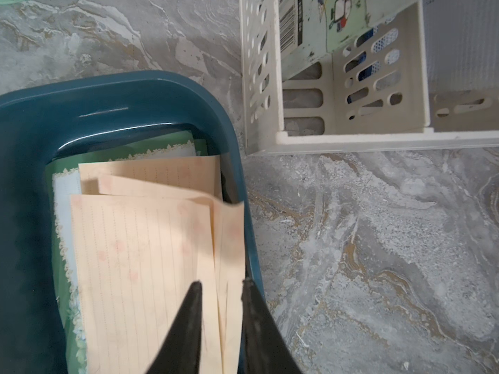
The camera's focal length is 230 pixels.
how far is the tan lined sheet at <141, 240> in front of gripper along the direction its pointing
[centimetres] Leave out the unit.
6.0
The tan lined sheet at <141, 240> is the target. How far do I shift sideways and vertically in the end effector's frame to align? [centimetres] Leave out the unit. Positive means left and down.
5.9, 3.1
